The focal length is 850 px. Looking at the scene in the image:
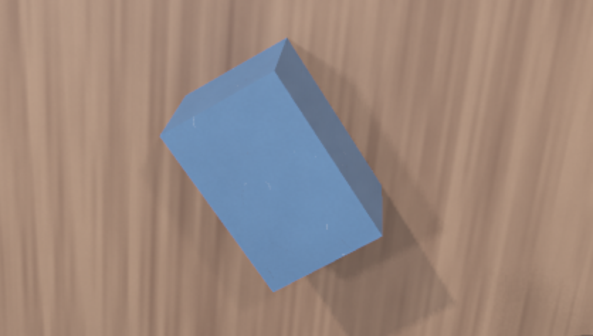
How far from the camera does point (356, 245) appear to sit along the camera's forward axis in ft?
0.731

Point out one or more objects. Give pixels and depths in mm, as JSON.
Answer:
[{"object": "block", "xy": [277, 166], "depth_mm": 216}]

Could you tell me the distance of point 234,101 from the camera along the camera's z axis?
21.0 centimetres

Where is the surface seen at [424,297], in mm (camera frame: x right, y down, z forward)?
(40, 40, 263)

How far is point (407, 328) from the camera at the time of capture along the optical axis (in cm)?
26.8

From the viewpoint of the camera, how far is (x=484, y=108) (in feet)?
0.776

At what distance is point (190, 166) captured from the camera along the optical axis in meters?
0.218

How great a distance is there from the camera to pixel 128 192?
25.7 centimetres

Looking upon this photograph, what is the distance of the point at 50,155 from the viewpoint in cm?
25.4

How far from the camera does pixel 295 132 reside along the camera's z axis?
0.211m
